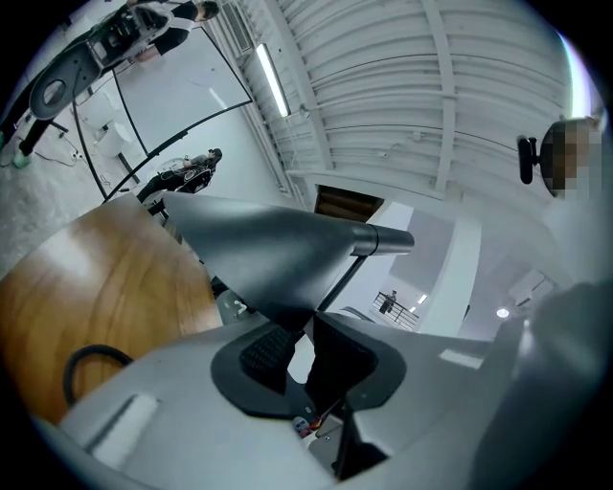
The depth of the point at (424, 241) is 2.91m.
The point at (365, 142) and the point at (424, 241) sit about 2.74m from each other.
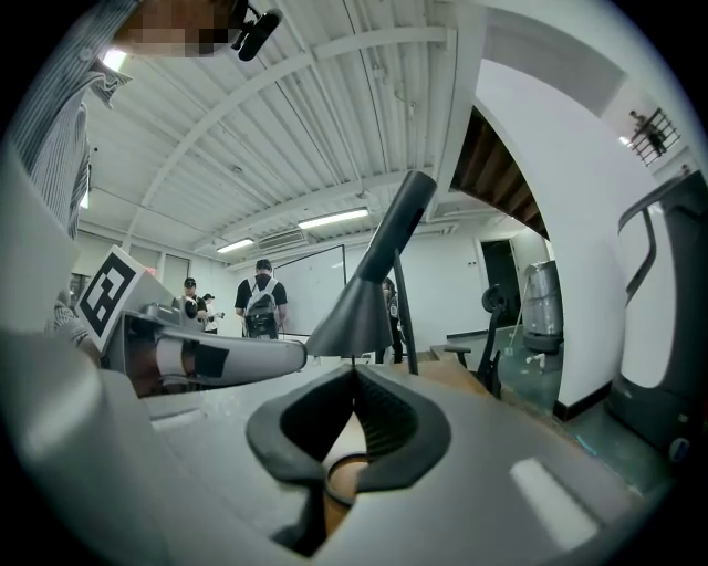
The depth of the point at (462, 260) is 3.26m.
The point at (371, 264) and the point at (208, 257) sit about 5.60m from each other.
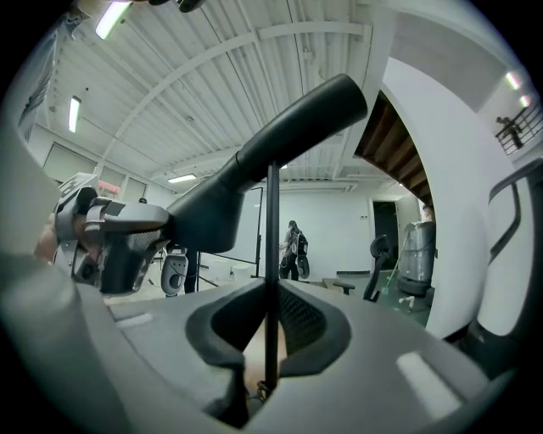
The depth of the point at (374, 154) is 1.87m.
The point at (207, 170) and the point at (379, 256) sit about 4.09m from each other.
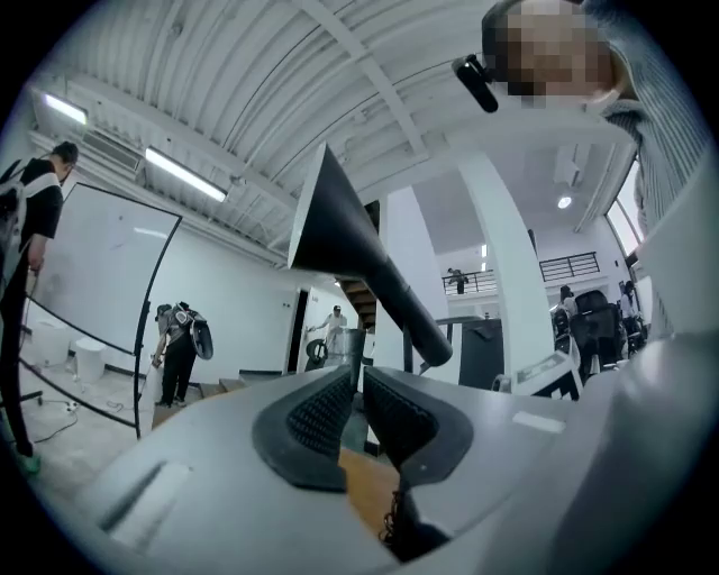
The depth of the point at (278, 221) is 2.64m.
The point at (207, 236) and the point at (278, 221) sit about 1.38m from each other.
